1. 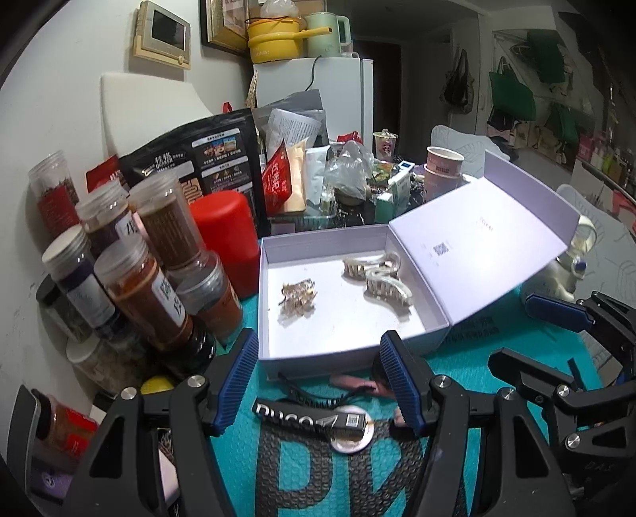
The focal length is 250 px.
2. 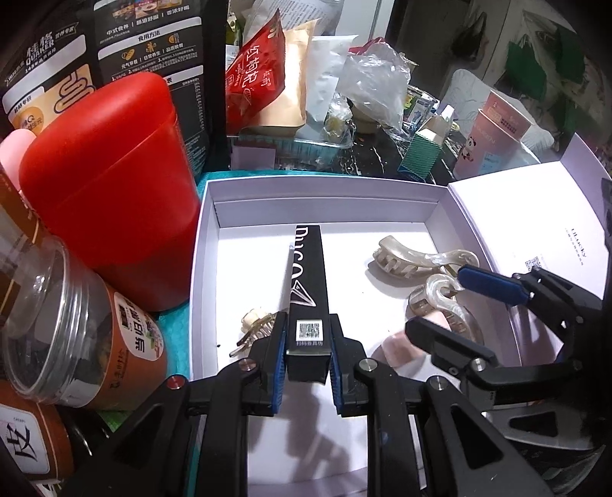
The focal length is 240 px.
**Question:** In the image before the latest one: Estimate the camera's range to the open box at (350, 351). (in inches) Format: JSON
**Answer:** {"answer_in": 9.6}

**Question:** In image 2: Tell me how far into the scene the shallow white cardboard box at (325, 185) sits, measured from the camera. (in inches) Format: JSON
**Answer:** {"answer_in": 7.1}

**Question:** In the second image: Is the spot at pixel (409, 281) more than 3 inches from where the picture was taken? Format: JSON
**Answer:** {"answer": true}

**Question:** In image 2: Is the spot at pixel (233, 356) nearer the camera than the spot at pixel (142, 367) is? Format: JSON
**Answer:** {"answer": false}

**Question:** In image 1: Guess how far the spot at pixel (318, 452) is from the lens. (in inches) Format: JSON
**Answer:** {"answer_in": 8.0}

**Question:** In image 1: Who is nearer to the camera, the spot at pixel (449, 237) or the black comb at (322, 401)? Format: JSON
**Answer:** {"answer": "black comb at (322, 401)"}

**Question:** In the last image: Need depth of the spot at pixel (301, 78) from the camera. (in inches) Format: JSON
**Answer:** {"answer_in": 7.6}

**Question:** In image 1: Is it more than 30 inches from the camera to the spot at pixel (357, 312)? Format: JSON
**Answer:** {"answer": false}

